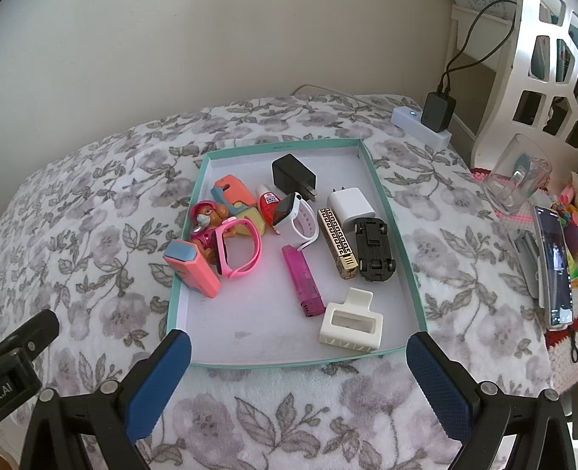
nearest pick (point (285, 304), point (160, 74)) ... Point (285, 304).
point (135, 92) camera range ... 506 mm.
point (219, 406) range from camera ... 190 mm.
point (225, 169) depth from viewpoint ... 376 mm.
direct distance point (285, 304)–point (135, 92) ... 639 mm.
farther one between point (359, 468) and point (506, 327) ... Point (506, 327).
